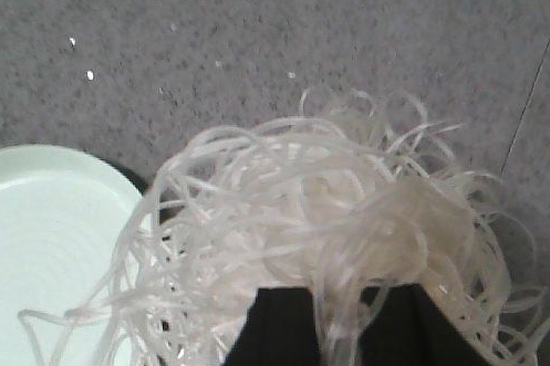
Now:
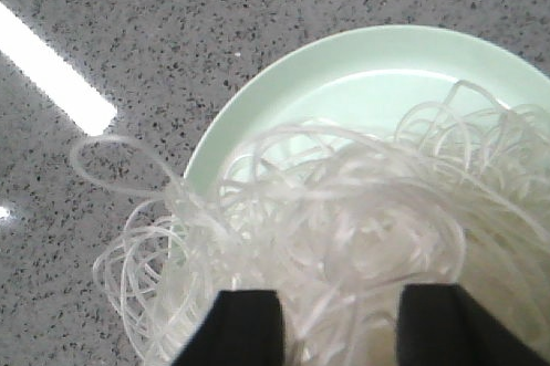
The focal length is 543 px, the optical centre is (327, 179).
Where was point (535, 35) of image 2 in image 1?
[112, 143]
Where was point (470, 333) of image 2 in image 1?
on the gripper
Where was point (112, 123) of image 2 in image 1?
out of view
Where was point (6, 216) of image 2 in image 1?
out of view
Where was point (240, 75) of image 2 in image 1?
out of view
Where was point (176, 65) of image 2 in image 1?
out of view
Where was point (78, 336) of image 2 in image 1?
out of view
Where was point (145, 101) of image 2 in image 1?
out of view
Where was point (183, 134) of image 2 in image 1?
out of view
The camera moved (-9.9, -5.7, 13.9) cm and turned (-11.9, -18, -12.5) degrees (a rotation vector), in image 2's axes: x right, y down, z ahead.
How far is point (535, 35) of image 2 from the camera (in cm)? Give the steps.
Same point in image 1: (112, 143)
Lens distortion: small
With the camera's turn undone = (112, 143) rotated by (11.9, 18, 12.5) degrees = (312, 6)
Parallax in x = 312 - 535 = -223 px
Pixels from centre = 312 - 327 = -15 px
Depth = (focal length · move right - pixels from centre · move ahead) / parallax = (543 · (-9.9) - (-15) · 13.9) / (-223) = (-5375.7 - (-208.5)) / (-223) = -5167.2 / (-223) = 23.2 cm
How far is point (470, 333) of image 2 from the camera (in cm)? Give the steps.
Same point in image 1: it moves with the camera, so can't triangulate
Depth ≈ 8.8 cm
